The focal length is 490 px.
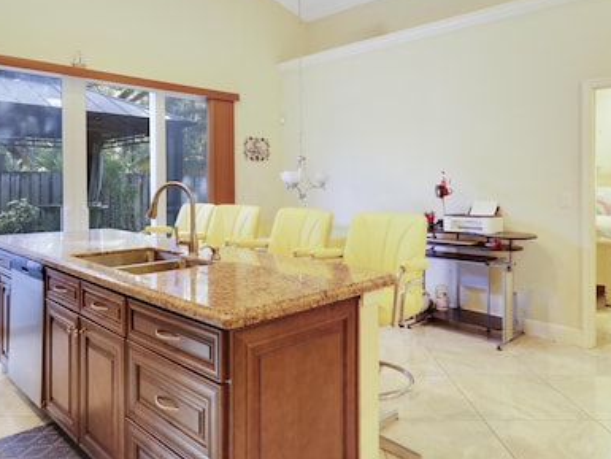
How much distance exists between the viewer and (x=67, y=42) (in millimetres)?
4216

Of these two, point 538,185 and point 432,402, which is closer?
point 432,402

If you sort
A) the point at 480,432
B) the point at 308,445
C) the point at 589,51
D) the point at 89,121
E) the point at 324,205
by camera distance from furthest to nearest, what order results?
the point at 324,205 → the point at 89,121 → the point at 589,51 → the point at 480,432 → the point at 308,445

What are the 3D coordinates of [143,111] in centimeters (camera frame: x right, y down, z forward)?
(-173, -126, 501)

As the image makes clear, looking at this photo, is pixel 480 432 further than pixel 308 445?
Yes

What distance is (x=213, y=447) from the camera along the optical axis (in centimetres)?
148

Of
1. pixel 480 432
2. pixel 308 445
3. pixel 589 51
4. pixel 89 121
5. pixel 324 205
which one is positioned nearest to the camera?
pixel 308 445

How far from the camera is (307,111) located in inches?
230

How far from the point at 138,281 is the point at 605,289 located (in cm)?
521

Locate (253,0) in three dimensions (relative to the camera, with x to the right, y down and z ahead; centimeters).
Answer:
(-64, -275, 561)

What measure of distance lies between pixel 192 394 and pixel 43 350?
1348 mm

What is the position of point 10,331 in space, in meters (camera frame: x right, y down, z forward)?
(-1.77, 0.60, 2.88)

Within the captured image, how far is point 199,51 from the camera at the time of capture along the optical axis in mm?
5197

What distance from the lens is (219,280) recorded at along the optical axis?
185 cm

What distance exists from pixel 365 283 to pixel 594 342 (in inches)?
123

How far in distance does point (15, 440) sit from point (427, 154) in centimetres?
396

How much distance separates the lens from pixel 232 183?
18.2 feet

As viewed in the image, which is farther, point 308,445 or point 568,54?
point 568,54

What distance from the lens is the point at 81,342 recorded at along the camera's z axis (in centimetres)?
211

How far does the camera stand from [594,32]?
12.3ft

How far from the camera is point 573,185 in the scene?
394 cm

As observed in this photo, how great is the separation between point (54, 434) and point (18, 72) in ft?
10.2

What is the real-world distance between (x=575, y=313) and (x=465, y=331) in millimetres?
873
